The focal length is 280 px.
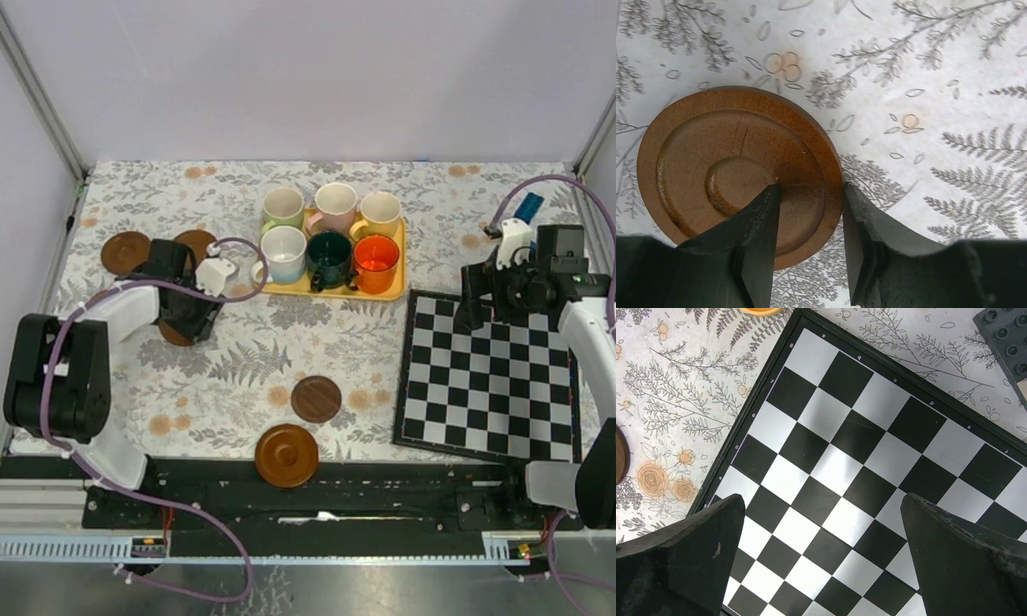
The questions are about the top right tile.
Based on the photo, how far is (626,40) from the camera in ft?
0.420

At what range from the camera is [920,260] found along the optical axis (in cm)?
4.3

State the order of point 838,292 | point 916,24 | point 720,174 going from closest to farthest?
point 916,24, point 720,174, point 838,292

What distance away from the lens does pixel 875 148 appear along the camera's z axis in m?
0.145

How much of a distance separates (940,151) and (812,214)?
0.247ft

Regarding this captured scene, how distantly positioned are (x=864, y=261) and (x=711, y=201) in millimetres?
97

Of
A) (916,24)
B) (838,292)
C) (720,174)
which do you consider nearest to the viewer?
(916,24)

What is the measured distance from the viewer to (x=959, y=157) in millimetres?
145

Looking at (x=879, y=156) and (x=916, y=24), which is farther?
(x=879, y=156)

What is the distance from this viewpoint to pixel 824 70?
0.429 ft

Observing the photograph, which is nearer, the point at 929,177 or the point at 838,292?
the point at 929,177

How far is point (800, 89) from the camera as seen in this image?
0.134m

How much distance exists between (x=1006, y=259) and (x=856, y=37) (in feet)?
0.371

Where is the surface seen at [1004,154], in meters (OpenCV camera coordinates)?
(0.095, 0.000, 0.143)

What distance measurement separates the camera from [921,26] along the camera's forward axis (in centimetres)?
12.2

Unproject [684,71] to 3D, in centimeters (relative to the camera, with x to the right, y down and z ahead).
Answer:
(-6.7, -4.0, 13.3)

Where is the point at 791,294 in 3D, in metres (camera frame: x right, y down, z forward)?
(-0.021, 0.096, 0.187)

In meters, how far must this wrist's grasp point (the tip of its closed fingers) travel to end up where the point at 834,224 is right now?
0.021

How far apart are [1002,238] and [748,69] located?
172mm

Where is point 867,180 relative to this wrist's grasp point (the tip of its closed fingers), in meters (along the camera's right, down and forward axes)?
(0.029, -0.006, 0.003)

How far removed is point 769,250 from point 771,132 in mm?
56

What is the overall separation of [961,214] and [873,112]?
8.1cm

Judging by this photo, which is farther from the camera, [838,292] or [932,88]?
[838,292]

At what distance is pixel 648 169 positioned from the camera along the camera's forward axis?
14.1cm

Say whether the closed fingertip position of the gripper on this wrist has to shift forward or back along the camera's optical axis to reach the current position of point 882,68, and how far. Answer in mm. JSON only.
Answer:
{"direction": "back", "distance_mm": 20}

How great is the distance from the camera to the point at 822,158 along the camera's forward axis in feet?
0.444

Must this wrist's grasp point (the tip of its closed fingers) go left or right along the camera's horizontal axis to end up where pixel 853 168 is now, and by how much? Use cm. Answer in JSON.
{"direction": "right", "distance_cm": 2.1}
